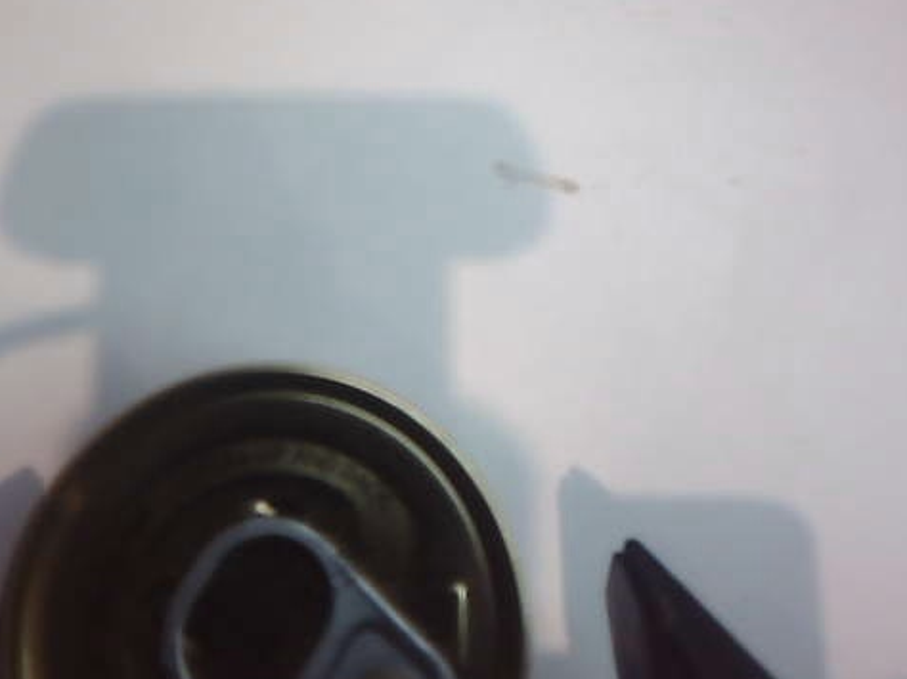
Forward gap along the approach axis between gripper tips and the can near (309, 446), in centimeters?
0.6 centimeters
